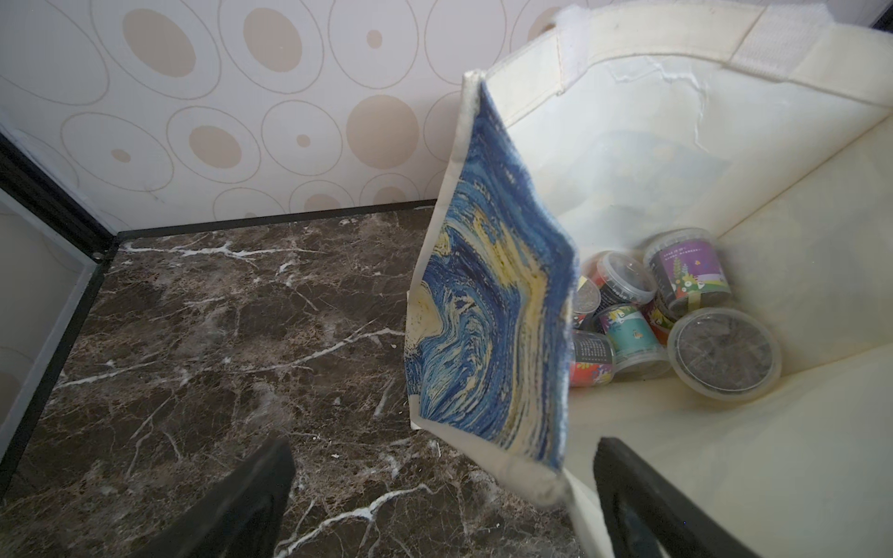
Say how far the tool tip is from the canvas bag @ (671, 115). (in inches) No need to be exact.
~12 inches
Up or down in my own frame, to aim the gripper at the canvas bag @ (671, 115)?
up
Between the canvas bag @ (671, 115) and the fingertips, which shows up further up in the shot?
the canvas bag @ (671, 115)
